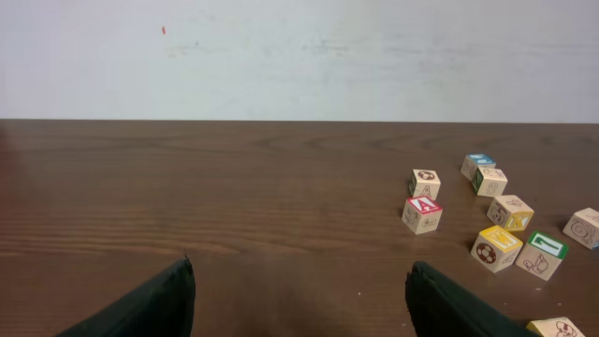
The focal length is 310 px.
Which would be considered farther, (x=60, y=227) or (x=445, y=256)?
(x=60, y=227)

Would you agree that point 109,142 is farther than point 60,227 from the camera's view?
Yes

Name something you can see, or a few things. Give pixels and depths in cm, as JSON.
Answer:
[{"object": "bright blue-topped cube", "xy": [477, 166], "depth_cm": 41.5}, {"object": "yellow block", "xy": [496, 247], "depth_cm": 29.2}]

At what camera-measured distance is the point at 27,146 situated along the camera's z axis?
0.501 metres

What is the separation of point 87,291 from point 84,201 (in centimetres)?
15.1

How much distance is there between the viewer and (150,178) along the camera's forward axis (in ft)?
1.402

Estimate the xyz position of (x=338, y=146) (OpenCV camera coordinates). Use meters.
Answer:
(0.063, -0.039, 0.519)

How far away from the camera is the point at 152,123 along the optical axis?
1.912 ft

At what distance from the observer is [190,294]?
97 millimetres

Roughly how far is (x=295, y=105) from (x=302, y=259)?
348mm

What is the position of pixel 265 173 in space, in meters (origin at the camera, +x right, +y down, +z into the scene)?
(-0.053, 0.006, 0.444)

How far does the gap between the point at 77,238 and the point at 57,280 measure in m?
0.056

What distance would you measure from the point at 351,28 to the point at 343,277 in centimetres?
41.2

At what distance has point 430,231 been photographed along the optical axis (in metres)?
0.349

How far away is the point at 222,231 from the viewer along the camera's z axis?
0.342 meters

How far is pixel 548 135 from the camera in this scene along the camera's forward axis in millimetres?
574

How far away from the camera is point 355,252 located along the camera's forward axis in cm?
32.1

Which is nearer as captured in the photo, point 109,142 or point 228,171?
point 228,171
